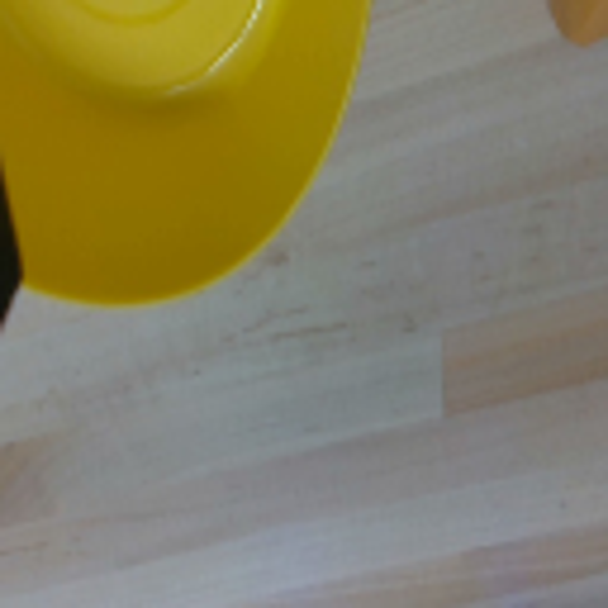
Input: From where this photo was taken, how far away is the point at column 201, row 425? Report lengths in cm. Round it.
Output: 24
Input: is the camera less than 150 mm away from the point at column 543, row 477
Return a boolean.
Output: False
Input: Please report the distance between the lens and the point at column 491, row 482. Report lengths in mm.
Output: 262
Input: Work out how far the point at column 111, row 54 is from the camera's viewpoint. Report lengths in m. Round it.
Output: 0.18
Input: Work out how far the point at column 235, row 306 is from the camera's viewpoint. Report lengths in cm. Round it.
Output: 21
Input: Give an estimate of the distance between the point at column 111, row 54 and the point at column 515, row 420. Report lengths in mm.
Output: 185
